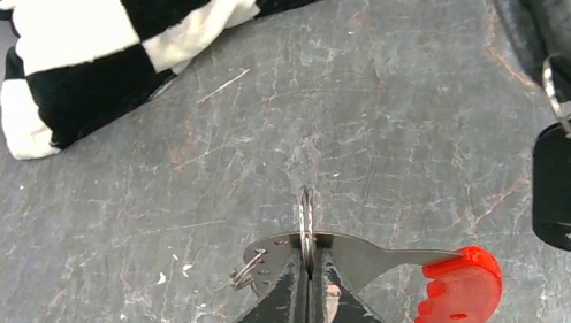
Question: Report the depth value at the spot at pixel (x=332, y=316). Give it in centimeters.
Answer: 9.2

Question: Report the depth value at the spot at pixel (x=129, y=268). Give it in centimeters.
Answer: 46.5

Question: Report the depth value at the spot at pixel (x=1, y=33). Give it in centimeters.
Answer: 70.3

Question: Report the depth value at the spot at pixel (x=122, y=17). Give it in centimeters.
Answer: 50.7

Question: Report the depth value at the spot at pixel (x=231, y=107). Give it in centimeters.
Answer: 54.9

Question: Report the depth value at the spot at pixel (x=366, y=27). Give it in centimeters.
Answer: 56.3

